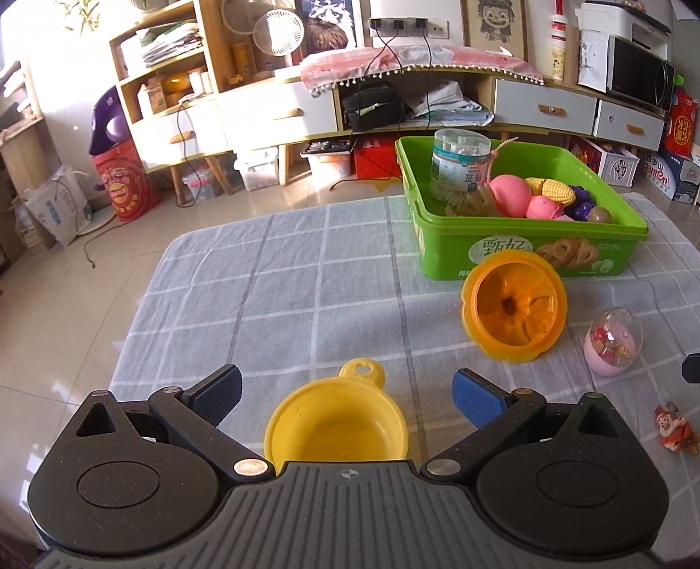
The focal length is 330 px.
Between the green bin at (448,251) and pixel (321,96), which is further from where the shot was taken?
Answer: pixel (321,96)
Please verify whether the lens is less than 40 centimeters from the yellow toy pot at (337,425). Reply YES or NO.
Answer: YES
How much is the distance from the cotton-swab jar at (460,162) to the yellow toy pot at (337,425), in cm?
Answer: about 28.6 centimeters
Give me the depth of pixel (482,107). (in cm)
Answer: about 94.1 centimeters
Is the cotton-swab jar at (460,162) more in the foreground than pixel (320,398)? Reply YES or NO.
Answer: NO
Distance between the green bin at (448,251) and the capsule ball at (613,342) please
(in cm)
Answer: about 15.2 centimeters
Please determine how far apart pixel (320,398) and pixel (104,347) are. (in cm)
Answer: about 84.3 centimeters
